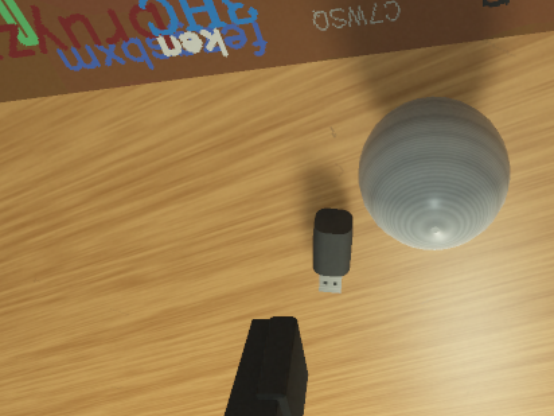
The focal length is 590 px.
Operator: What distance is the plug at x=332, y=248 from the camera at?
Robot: 19.1cm
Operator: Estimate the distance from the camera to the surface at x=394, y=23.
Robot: 14.5cm
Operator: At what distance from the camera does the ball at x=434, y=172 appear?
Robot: 13.2cm
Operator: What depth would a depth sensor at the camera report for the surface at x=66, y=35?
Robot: 16.6cm
